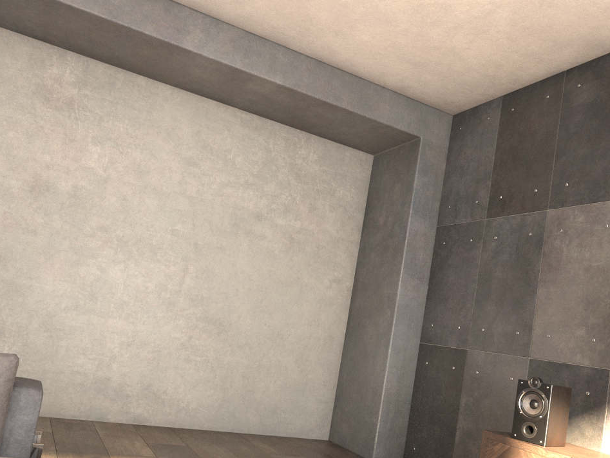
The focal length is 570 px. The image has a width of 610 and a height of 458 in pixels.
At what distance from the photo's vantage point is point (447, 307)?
4579mm

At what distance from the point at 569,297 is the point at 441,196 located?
1.66 metres

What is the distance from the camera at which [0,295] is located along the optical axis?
4.08 metres

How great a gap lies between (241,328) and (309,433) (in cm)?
118

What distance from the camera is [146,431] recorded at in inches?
165

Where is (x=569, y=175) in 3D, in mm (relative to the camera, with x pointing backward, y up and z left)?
(-3847, 353, -1762)

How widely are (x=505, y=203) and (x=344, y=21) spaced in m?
1.76

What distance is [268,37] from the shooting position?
438cm

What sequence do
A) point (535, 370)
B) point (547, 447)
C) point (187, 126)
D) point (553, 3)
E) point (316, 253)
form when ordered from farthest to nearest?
point (316, 253), point (187, 126), point (535, 370), point (553, 3), point (547, 447)

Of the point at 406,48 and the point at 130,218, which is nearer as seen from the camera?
the point at 406,48

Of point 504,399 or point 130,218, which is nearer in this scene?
point 504,399

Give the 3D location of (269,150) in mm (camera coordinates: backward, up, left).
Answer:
(-5142, 696, 316)

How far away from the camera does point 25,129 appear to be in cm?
427

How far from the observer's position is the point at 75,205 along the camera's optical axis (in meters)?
4.37

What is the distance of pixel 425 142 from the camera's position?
4.99m

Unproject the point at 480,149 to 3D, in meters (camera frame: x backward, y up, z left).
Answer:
(-4.71, 0.64, -1.43)

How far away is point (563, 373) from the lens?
3.48m

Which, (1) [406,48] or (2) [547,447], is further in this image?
(1) [406,48]

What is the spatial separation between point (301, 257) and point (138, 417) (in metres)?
1.95

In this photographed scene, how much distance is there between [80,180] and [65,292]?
2.84ft

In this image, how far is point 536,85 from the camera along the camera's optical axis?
4.33 metres

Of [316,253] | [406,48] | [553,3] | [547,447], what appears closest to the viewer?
[547,447]

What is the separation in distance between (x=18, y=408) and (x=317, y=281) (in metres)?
3.48
